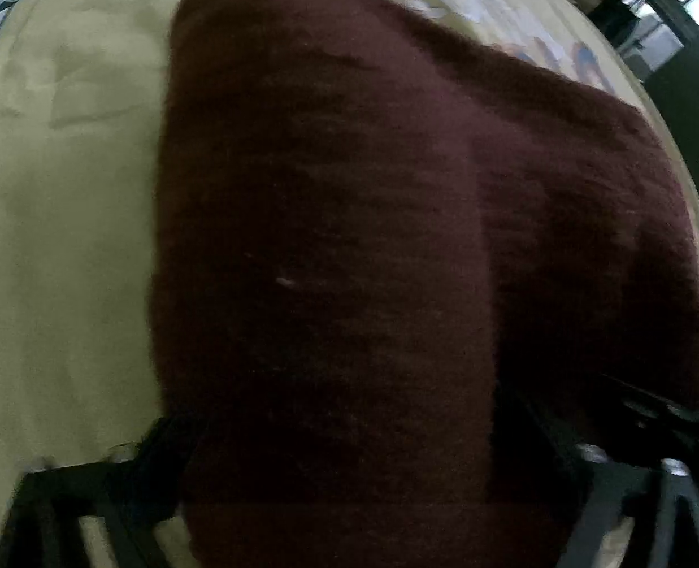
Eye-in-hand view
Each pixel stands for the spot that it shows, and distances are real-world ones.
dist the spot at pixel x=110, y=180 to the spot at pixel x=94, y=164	1.4 cm
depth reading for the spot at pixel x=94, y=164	11.0 cm
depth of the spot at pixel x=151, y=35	12.7 cm
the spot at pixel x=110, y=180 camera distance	11.1 cm
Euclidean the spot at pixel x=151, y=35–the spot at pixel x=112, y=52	2.3 cm
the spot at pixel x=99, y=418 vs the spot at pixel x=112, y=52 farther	the spot at pixel x=112, y=52
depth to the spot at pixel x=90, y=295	10.0 cm
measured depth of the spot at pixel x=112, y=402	9.6 cm
